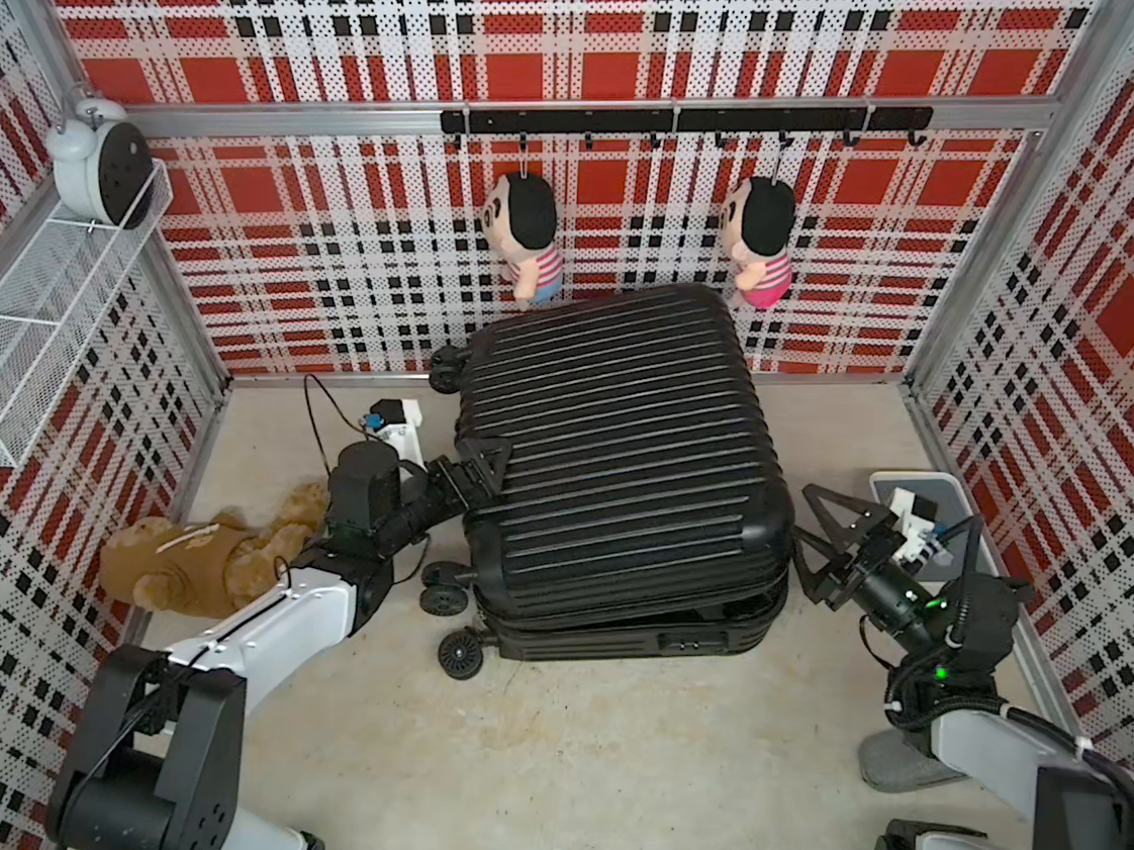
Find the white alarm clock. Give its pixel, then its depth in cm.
(104, 168), 80.3 cm
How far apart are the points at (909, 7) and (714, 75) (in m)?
0.220
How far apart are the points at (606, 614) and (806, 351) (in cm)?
69.7
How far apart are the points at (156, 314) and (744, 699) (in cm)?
98.7
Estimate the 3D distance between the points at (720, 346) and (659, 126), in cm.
27.9
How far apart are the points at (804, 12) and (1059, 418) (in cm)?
59.5
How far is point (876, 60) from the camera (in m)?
0.885
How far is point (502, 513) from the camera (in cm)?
79.5
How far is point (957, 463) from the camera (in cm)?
118.0
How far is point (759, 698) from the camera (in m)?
0.898
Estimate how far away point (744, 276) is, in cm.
100.4
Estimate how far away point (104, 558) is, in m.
0.937
